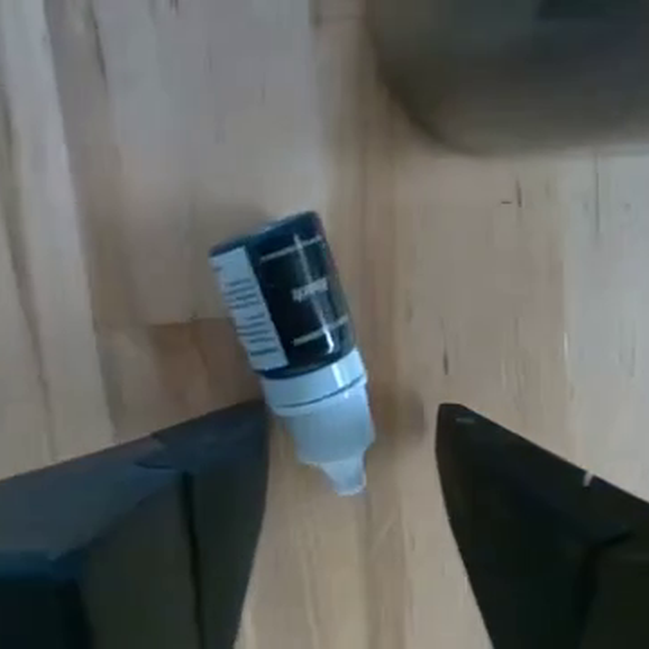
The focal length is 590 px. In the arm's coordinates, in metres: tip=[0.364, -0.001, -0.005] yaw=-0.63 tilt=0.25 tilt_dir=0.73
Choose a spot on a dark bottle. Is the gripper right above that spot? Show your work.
Dark bottle: at (298, 348)
Spot straight below the gripper: (359, 427)
Error right in the image: about -0.012 m
Error up in the image: about 0.017 m
Image right, in the arm's axes = (cos(yaw), sin(yaw)) = (cos(-0.63), sin(-0.63)) = (0.808, -0.589)
Image up, in the arm's axes = (-sin(yaw), cos(yaw)) = (0.589, 0.808)
Move = error right * image right + error up * image up = -0.012 * (0.808, -0.589) + 0.017 * (0.589, 0.808) = (0.000, 0.021) m
Target = tip + move = (0.364, -0.001) + (0.000, 0.021) = (0.364, 0.020) m
Length of the move = sqrt(0.000^2 + 0.021^2) = 0.021 m
Lined up (within 0.02 m)? 0.021 >= 0.02, so no
